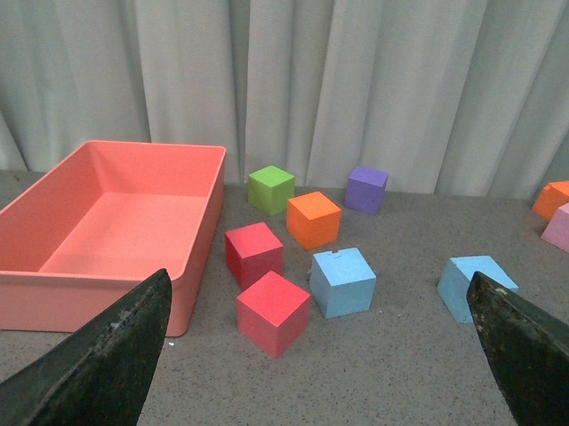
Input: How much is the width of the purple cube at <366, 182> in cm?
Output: ~6.8 centimeters
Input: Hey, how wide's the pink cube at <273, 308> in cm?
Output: ~8.2 centimeters
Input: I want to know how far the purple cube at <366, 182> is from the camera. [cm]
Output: ~62.6 centimeters
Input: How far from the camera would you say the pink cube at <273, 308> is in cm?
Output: ~38.0 centimeters
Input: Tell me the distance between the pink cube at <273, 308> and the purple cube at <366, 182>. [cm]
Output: ~33.2 centimeters
